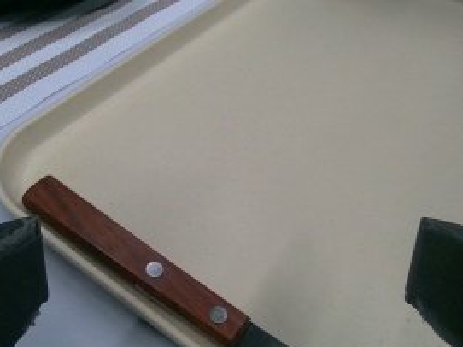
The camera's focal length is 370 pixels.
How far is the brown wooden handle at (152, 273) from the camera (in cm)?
14.2
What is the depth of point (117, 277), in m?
0.137
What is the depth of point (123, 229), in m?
0.142
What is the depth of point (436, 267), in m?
0.078
